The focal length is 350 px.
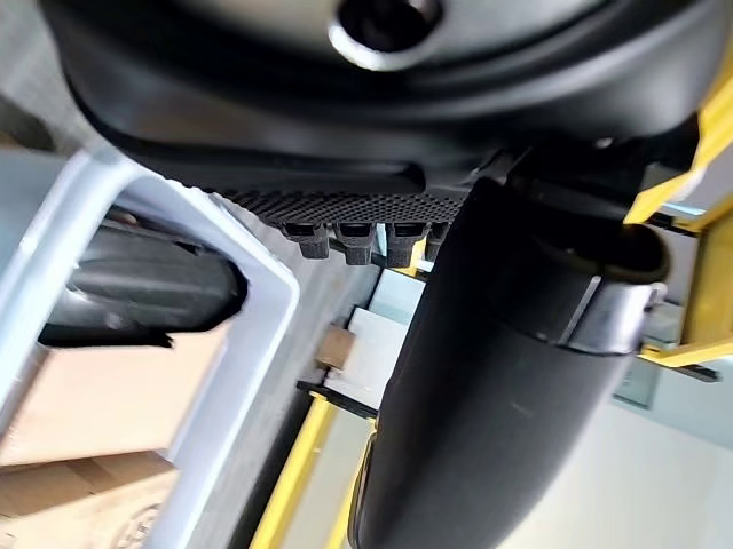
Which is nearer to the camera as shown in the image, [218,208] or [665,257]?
[665,257]

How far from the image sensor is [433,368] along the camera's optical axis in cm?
5.8

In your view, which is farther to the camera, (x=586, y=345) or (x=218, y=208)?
(x=218, y=208)

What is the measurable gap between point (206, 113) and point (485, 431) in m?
0.064

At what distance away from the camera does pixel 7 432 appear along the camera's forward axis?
0.328 m

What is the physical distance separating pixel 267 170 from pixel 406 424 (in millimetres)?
52

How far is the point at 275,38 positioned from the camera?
0.138 ft

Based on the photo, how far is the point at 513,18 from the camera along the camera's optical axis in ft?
0.126

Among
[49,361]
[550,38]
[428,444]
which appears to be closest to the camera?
[550,38]

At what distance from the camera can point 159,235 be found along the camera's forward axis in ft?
1.315

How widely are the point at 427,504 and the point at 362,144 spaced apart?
65 millimetres

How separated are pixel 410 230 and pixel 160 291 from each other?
0.398 m

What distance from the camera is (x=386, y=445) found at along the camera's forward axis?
2.74 inches

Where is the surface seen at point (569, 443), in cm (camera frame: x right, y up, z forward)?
(3.1, -2.5, 5.7)

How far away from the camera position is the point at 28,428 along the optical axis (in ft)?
1.128

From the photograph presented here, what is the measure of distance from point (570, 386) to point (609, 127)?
0.038m

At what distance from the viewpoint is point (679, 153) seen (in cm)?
5.0

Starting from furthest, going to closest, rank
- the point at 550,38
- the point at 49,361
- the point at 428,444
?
the point at 49,361
the point at 428,444
the point at 550,38

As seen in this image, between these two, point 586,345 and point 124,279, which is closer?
point 586,345

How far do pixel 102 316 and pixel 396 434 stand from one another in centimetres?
42.3

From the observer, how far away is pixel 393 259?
154 millimetres

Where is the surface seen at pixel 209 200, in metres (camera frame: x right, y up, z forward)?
(-0.180, 0.093, 0.361)

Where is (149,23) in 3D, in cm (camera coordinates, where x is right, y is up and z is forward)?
(-2.8, 3.2, 4.1)
